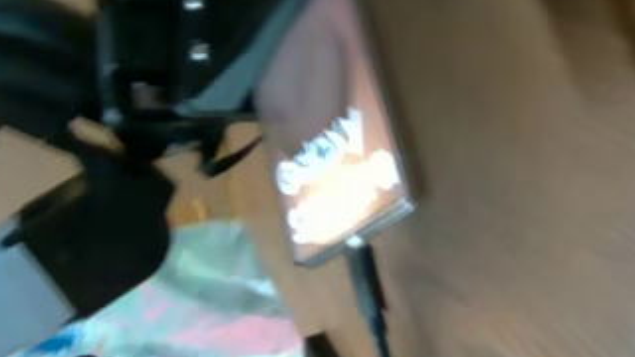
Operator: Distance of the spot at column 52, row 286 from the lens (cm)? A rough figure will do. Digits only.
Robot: 34
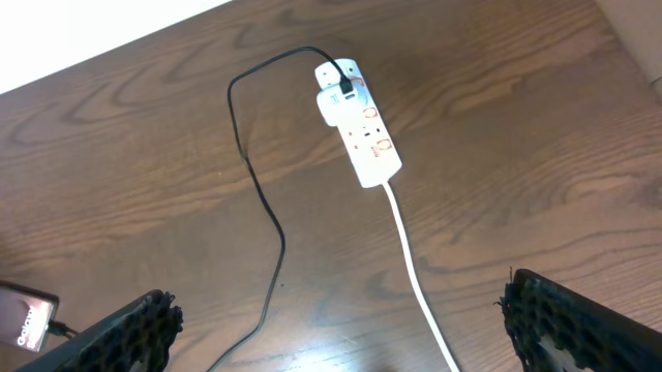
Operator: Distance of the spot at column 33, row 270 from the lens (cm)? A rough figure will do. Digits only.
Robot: 54
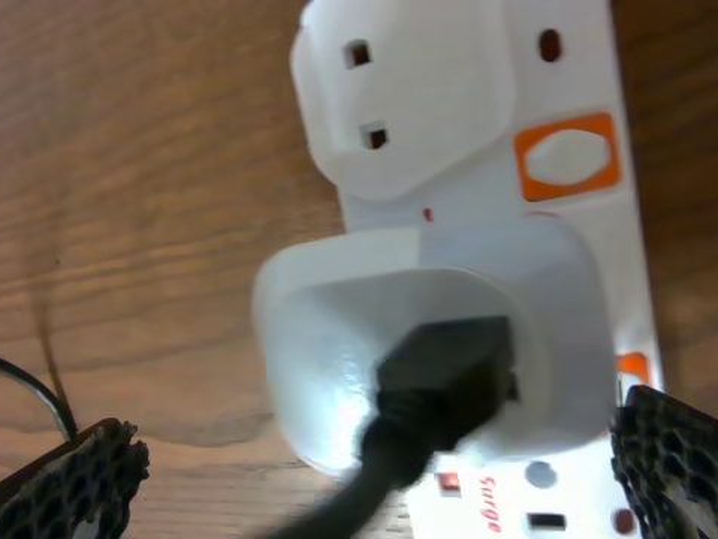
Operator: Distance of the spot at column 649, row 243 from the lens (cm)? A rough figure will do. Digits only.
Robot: 12
